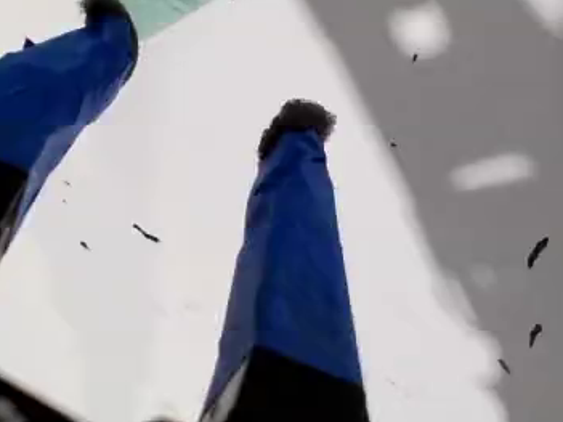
Input: How far are the point at (547, 58) and the point at (225, 158) from each other, in centimeters? Answer in JSON.
Output: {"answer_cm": 9.8}
Input: How far is the point at (111, 246) from where the picture was taken, in centimeters? Answer in JSON.
Output: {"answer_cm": 28.3}
Input: Let me know the depth of the point at (557, 52). (Unit: centimeters) Answer in JSON.
Output: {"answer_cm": 18.2}
Input: Determine whether the point at (122, 212) is positioned at a distance of less than 20 cm from the camera. Answer in JSON.
Output: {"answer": false}
